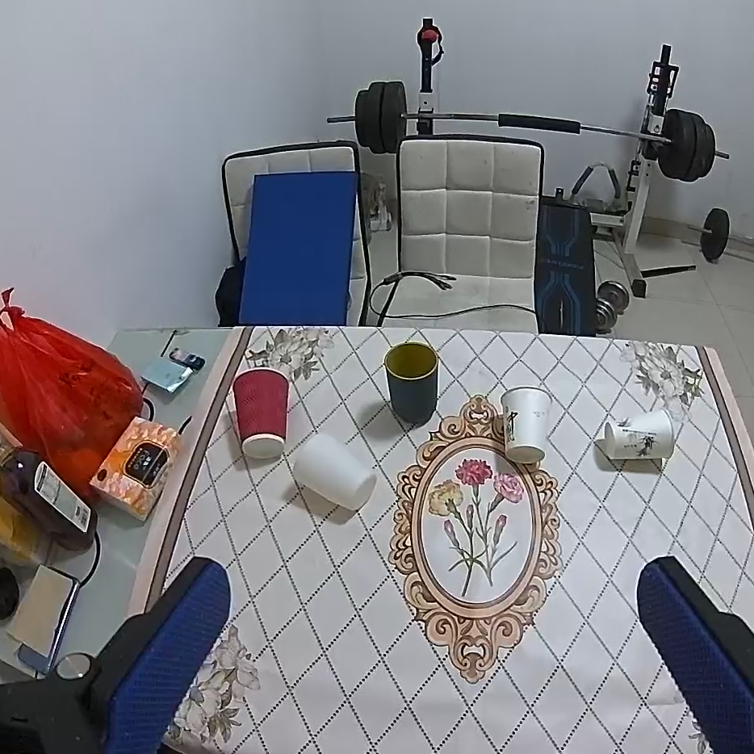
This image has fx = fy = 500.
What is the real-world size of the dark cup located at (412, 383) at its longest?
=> 12.0 cm
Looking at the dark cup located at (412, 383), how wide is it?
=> 7.0 cm
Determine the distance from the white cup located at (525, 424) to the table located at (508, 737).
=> 39.2 cm
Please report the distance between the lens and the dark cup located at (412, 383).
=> 64.7 cm
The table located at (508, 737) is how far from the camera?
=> 44.7 cm
